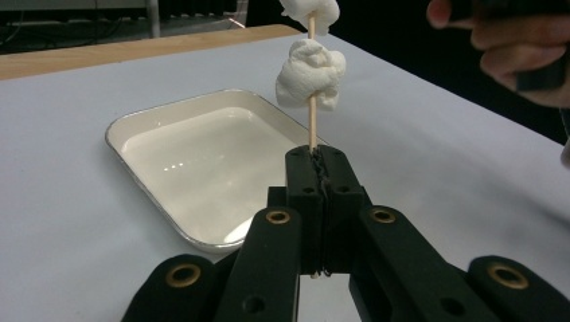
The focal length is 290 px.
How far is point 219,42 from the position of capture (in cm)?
47.9

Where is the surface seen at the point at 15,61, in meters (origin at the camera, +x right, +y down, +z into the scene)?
(-0.304, -0.113, 0.328)

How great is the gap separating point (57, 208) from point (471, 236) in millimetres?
310

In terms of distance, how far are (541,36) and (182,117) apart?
0.874 feet

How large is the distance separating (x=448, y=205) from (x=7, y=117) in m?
0.385

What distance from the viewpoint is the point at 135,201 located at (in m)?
0.201

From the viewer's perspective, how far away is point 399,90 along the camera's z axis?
44.3cm

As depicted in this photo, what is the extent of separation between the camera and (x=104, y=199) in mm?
197

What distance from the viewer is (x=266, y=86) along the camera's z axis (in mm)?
366

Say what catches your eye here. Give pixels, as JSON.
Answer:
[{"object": "wooden skewer", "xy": [312, 121]}]

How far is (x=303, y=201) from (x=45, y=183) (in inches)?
8.13

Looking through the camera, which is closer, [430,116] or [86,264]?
[86,264]

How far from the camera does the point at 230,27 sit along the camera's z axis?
2.114 meters

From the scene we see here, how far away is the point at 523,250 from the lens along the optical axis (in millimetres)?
244

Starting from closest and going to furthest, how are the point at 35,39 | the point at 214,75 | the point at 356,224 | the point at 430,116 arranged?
the point at 356,224
the point at 214,75
the point at 430,116
the point at 35,39

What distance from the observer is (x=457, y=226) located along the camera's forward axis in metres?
0.250

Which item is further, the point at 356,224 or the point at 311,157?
the point at 311,157

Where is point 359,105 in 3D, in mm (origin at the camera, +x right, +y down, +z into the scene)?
(97, -73, 379)
